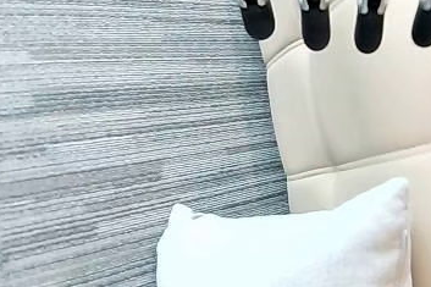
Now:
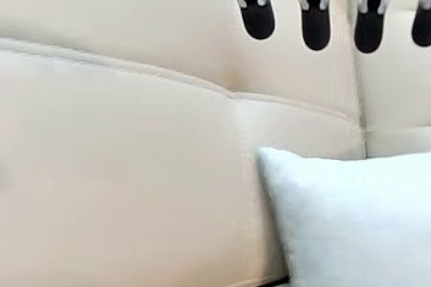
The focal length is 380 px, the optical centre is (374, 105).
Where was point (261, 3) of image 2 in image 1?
on the gripper
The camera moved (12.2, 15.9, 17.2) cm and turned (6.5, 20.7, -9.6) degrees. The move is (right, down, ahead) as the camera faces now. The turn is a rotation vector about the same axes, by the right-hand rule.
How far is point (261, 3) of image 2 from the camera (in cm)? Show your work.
Match in image 1: it moves with the camera, so can't triangulate
Estimated depth ≈ 16.3 cm
